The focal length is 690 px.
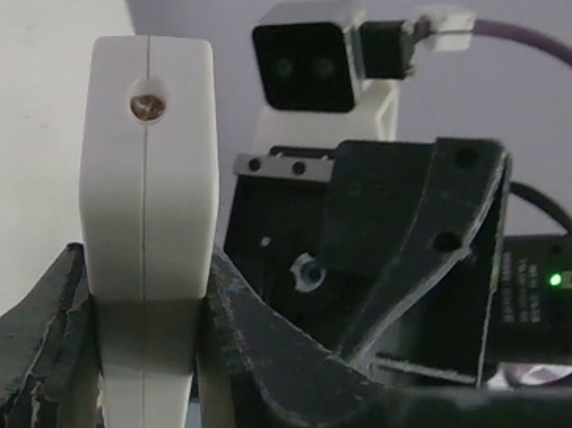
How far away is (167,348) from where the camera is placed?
0.124 metres

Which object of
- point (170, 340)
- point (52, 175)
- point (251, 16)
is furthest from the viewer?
point (251, 16)

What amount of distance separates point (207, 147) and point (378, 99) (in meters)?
0.202

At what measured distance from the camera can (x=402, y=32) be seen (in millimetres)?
275

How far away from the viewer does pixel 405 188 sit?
258 mm

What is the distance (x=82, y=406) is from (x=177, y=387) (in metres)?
0.031

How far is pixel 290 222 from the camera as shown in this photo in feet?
0.942

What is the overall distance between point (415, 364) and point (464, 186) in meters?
0.061

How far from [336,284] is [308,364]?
183mm

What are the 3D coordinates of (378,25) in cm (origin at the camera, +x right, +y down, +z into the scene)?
(3.6, -7.5, 27.8)

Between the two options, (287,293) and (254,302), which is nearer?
(254,302)

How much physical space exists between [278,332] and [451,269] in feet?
0.516

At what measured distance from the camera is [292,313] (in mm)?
270

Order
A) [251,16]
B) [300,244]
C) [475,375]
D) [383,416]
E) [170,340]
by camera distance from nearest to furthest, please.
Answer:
1. [383,416]
2. [170,340]
3. [475,375]
4. [300,244]
5. [251,16]

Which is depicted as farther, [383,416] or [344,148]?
[344,148]

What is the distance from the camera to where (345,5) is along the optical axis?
28.2 cm

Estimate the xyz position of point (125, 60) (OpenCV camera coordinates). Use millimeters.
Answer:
(-24, -23, 101)

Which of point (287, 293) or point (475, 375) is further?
point (287, 293)

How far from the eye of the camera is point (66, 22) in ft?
2.150

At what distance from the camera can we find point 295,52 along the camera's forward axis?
0.286 meters

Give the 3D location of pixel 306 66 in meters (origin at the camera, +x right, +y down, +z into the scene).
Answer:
(0.008, -0.061, 0.288)

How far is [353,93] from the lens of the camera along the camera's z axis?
28.7 centimetres

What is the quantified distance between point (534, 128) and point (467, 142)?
0.551 m
